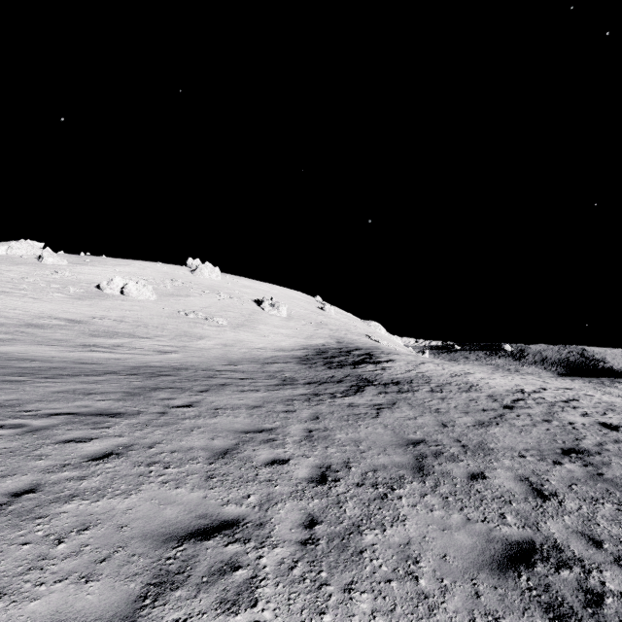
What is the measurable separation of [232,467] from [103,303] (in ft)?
131

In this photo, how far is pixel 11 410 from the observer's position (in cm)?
772

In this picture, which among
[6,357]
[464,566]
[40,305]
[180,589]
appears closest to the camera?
[180,589]

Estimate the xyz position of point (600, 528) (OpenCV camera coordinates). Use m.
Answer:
(4.54, 3.41, 4.88)

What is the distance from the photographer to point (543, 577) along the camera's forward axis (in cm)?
375

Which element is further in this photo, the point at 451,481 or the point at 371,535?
the point at 451,481

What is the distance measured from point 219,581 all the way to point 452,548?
3.00 meters

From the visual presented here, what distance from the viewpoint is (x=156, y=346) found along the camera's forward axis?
26.2 meters

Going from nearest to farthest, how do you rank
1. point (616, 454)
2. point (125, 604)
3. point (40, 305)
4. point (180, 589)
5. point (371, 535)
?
1. point (125, 604)
2. point (180, 589)
3. point (371, 535)
4. point (616, 454)
5. point (40, 305)

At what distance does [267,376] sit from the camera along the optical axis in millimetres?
17500

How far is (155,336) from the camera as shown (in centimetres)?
2992

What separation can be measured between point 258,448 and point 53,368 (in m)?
12.1

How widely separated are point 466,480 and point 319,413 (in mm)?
5177

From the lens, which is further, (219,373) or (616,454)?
(219,373)

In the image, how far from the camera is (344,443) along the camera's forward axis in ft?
25.7

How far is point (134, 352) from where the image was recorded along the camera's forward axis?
2241 cm

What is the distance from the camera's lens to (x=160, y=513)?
4312mm

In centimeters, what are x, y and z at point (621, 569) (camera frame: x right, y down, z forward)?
(399, 332, 400)

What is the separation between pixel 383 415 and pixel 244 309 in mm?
47449

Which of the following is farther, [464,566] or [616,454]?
[616,454]

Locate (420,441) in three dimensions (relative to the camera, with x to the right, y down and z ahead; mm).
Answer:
(2936, 3510, 8352)

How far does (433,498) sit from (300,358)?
24583mm

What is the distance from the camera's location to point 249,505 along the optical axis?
474 cm
